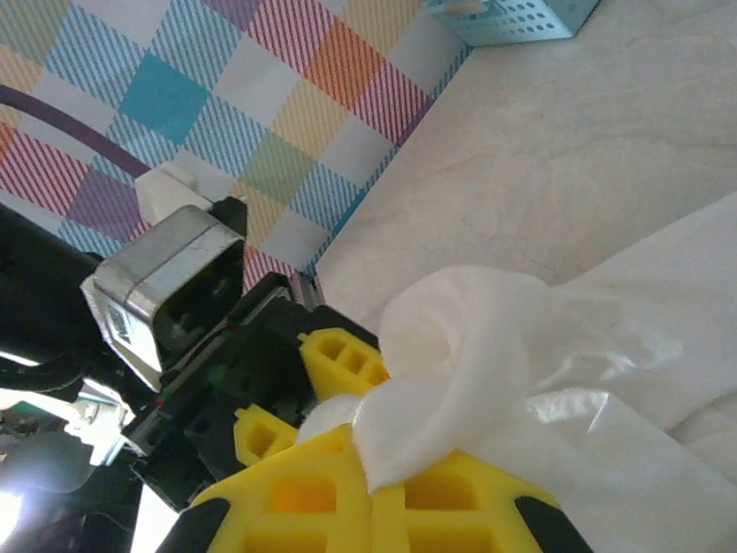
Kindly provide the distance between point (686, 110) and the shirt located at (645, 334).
About 171 millimeters.
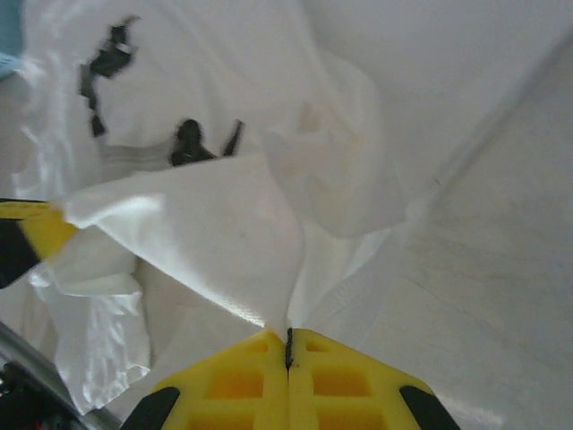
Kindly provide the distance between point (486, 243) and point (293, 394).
About 168 millimeters.
